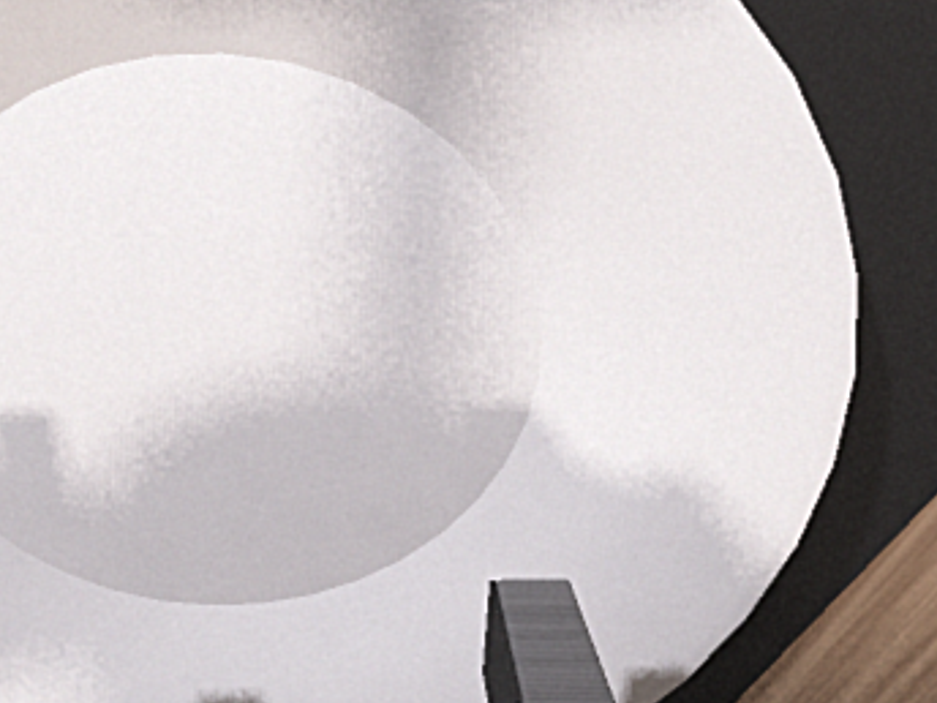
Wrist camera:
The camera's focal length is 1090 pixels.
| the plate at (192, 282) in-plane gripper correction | Left: 6 millimetres and up: 19 millimetres. |
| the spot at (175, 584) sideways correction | Left: 12 millimetres. |
